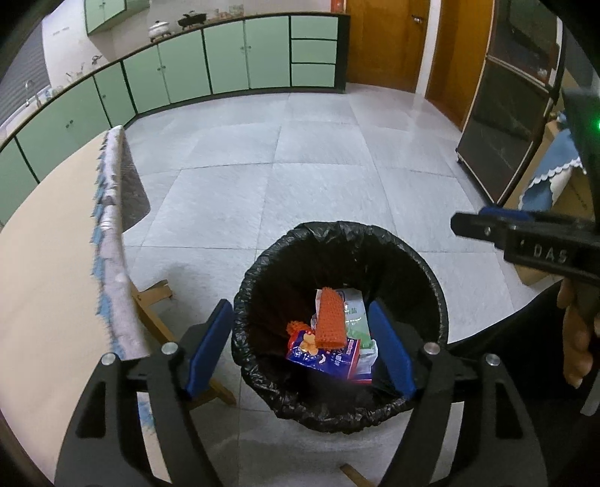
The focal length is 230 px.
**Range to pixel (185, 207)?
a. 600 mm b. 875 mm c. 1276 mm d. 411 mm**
b

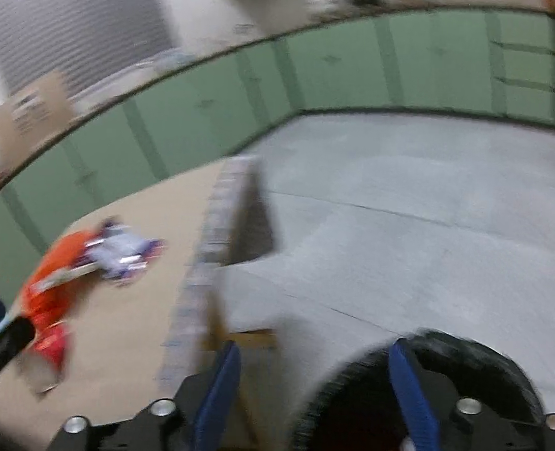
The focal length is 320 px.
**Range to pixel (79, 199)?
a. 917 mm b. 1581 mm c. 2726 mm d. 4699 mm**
b

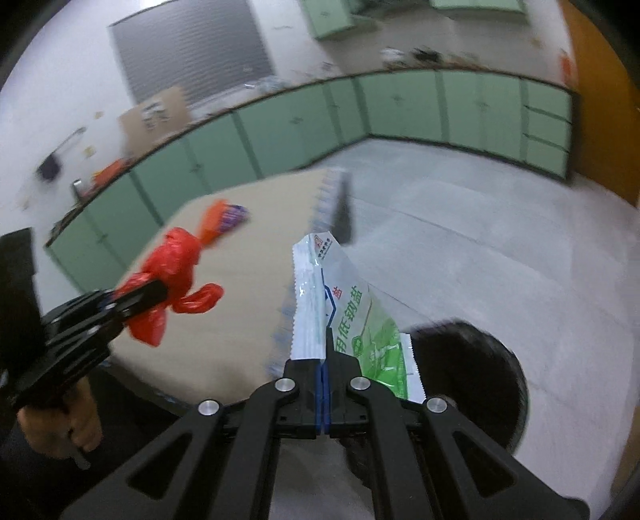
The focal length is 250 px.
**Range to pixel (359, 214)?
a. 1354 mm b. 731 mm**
a

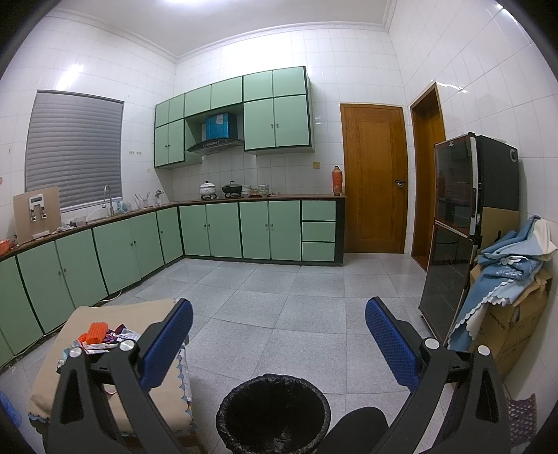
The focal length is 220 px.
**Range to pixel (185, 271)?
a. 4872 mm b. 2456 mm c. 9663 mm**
b

